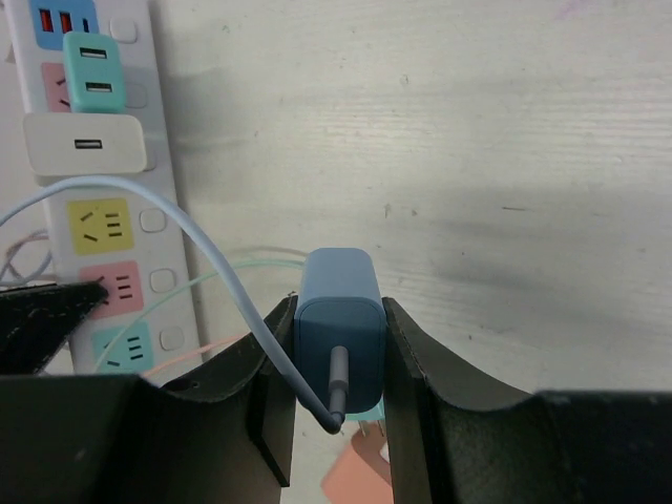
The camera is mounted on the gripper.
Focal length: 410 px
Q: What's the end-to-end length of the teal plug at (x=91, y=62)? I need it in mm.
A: About 45 millimetres.
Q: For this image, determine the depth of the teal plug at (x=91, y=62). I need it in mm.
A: About 237 millimetres.
